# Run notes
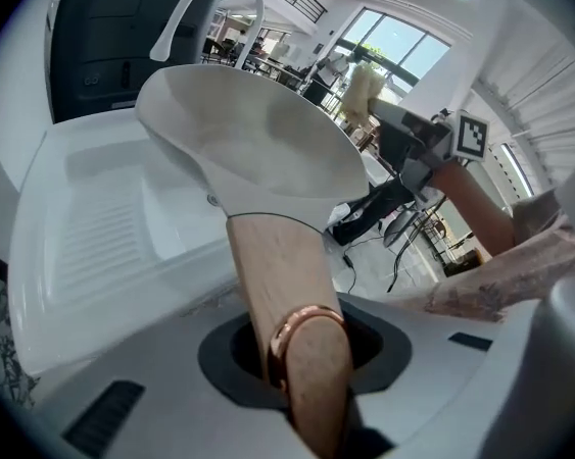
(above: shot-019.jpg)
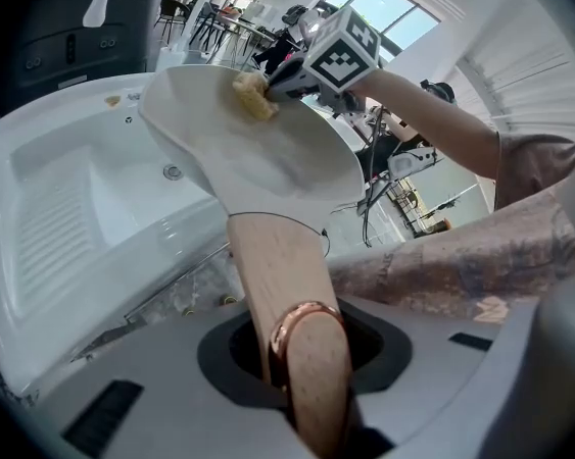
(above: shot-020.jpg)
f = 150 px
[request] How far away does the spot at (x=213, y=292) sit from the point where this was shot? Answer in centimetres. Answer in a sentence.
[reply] I'd say 84.1 centimetres.
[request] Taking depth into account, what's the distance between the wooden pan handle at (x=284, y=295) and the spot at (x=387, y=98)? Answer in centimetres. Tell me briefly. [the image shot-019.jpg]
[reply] Roughly 517.7 centimetres in a straight line.
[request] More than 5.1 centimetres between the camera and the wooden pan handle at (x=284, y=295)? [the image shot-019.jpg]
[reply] yep
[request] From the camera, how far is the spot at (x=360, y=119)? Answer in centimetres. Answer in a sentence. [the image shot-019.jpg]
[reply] It's roughly 18.6 centimetres from the lens.
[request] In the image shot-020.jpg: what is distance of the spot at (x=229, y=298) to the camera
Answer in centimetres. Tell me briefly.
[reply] 83.4 centimetres, roughly.
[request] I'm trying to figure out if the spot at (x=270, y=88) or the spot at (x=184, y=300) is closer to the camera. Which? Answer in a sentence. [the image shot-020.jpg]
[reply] The spot at (x=270, y=88) is closer to the camera.
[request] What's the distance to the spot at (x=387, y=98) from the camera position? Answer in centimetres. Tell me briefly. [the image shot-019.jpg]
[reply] 277.7 centimetres from the camera.
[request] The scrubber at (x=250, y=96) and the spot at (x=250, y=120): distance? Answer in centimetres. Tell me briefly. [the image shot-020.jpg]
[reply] roughly 4.4 centimetres
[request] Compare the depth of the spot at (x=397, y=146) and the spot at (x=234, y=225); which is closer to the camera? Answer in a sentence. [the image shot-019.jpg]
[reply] The spot at (x=234, y=225) sits closer.
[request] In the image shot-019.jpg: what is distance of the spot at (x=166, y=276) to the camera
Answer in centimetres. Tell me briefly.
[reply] Maybe 16.8 centimetres.
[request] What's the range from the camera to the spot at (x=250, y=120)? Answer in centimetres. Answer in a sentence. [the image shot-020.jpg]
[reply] The spot at (x=250, y=120) sits about 23.9 centimetres away.
